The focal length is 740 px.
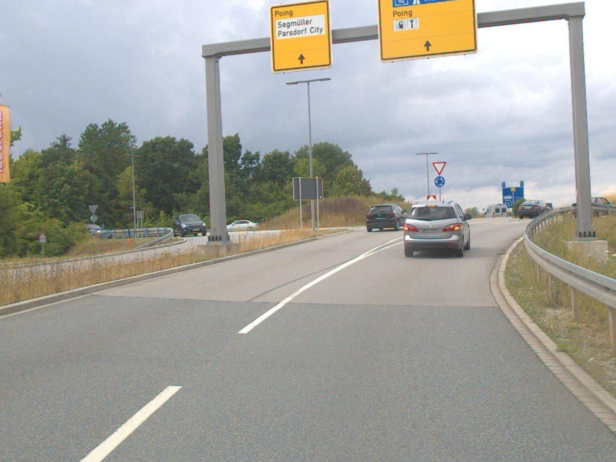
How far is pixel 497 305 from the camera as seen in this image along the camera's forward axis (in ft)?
39.9

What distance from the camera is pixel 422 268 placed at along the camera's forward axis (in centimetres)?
1879

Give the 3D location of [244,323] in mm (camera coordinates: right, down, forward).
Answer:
(-898, 1252, 10456)

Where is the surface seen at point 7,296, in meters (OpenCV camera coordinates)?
(-4.79, 1.00, 11.75)

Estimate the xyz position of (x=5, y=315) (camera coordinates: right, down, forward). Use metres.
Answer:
(-4.44, 1.19, 10.82)

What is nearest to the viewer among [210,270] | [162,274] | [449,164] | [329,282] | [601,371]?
[601,371]

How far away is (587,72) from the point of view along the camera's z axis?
21778mm

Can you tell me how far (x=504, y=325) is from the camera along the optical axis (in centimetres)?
1015

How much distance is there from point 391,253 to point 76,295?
13217 millimetres

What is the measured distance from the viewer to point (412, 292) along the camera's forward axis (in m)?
13.9

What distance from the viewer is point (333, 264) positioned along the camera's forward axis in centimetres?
2042

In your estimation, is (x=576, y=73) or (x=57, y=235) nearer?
(x=576, y=73)

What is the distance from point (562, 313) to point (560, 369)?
3792mm

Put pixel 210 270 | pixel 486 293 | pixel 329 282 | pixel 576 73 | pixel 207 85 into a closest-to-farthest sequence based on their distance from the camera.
pixel 486 293, pixel 329 282, pixel 210 270, pixel 576 73, pixel 207 85

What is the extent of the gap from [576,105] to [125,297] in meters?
14.8

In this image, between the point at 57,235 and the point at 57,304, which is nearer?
the point at 57,304

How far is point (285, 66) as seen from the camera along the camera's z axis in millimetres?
23580

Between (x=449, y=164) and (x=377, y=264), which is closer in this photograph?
(x=377, y=264)

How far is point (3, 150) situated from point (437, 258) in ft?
83.8

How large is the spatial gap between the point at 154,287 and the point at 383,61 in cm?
1153

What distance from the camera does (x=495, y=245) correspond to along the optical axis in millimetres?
26481

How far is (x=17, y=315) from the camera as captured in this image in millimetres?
10991

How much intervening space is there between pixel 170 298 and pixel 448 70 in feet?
42.4
